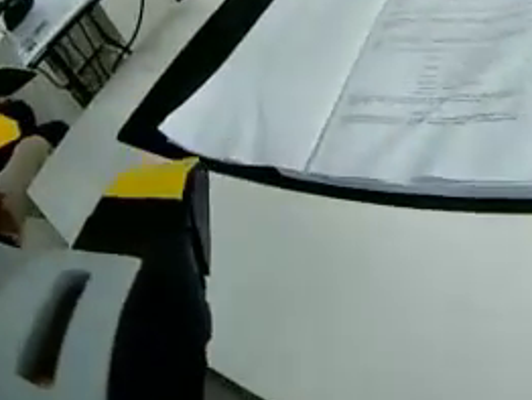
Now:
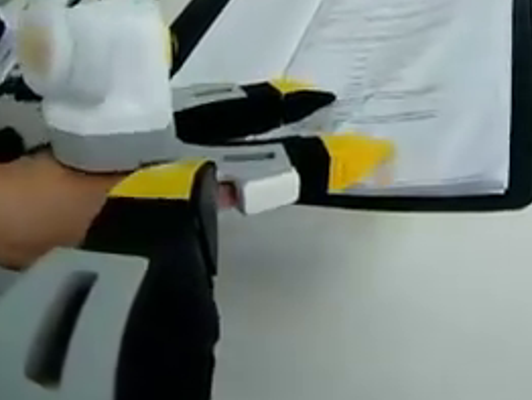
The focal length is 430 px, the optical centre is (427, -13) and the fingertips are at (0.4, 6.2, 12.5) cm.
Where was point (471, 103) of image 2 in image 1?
out of view
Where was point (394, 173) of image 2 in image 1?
[476, 173]
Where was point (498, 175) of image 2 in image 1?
out of view
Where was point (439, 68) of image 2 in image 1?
[517, 74]
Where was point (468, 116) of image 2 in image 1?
out of view
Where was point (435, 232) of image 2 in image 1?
[511, 232]
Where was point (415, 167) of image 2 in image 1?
[496, 168]
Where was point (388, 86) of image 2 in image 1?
[465, 89]
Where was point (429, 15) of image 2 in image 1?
[504, 22]
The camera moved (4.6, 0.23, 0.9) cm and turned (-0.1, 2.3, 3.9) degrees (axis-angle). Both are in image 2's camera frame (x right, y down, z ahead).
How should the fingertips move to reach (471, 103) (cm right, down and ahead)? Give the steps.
Same point in image 1: out of view, so can't triangulate
Depth ≈ 25.0 cm
Right of the camera ≈ 2.6 cm
Down from the camera ≈ 7.0 cm
From the fingertips = (right, down, depth) - fingertips = (2.6, 7.0, 25.0) - (0.4, 6.2, 12.5) = (2.2, 0.8, 12.5) cm
Between the fingers? no
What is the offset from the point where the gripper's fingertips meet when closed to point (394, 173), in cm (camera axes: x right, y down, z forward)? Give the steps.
Same point in image 1: (476, 173)
Lens distortion: too large to triangulate
Depth ≈ 22.6 cm
Right of the camera ≈ -1.8 cm
Down from the camera ≈ 10.5 cm
From the fingertips = (right, down, depth) - fingertips = (-1.8, 10.5, 22.6) - (0.4, 6.2, 12.5) = (-2.2, 4.3, 10.1) cm
Between the fingers? no
